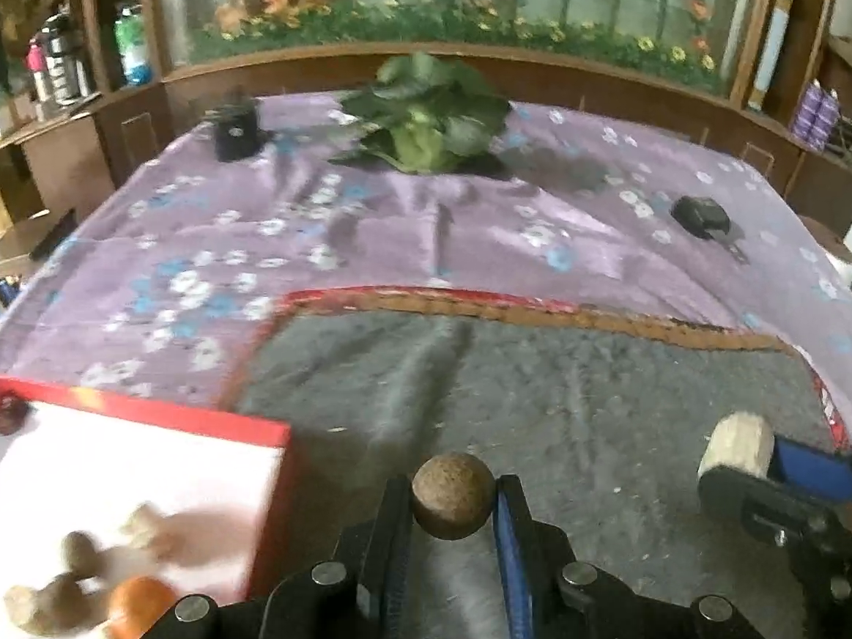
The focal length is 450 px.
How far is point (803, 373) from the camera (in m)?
0.25
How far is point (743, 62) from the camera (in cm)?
90.8
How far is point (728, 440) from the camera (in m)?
0.14
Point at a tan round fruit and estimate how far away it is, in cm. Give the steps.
Pixel: (453, 487)
Edge pixels: (453, 453), (453, 539)
Span in pixels = 539 - 453 = 86 px
Real span ≈ 2.2 cm
Distance from the camera = focal length × real span / span in pixels = 450 × 2.2 / 86 = 11.5 cm
